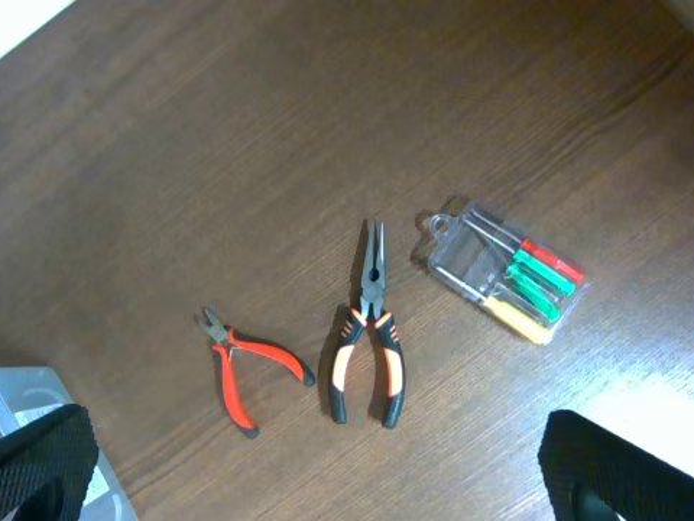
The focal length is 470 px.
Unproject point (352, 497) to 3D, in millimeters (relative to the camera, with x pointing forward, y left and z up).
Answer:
(378, -4, -190)

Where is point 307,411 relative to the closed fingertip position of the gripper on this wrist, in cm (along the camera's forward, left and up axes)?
(29.3, 2.7, -9.1)

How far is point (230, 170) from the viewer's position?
1.372 ft

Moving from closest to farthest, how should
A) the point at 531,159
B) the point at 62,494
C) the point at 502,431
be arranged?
1. the point at 62,494
2. the point at 502,431
3. the point at 531,159

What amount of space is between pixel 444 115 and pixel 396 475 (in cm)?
30.7

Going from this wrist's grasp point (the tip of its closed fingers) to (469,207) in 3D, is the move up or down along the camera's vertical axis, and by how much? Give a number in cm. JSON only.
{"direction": "up", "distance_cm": 7.9}

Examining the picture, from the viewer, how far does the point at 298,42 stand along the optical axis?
0.433 m

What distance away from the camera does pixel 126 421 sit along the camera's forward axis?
39.1cm

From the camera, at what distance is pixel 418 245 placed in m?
0.404

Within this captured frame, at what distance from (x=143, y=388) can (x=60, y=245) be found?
15.4cm

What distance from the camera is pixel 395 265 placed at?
1.320 feet

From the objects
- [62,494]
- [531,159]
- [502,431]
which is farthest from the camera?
[531,159]

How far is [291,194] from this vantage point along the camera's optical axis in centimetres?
41.3

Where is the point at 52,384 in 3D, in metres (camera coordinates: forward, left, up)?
(0.383, 0.251, -0.106)

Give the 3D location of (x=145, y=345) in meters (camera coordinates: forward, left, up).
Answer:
(0.399, 0.176, -0.074)

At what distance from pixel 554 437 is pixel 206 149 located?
1.289 feet

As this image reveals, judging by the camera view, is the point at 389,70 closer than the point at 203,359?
No

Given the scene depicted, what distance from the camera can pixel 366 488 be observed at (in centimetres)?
37.9

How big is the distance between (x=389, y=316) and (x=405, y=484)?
0.442ft

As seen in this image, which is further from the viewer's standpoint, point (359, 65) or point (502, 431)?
point (359, 65)

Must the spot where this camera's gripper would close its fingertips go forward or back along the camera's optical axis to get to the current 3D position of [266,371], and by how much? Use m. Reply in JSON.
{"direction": "forward", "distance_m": 0.299}

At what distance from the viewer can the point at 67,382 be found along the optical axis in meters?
0.396

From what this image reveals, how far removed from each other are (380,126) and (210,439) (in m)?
0.307

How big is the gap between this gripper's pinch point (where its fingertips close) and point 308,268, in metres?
0.312

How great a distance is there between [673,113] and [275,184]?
1.135ft

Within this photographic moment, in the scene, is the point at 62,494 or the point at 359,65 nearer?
the point at 62,494

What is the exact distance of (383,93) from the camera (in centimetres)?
42.4
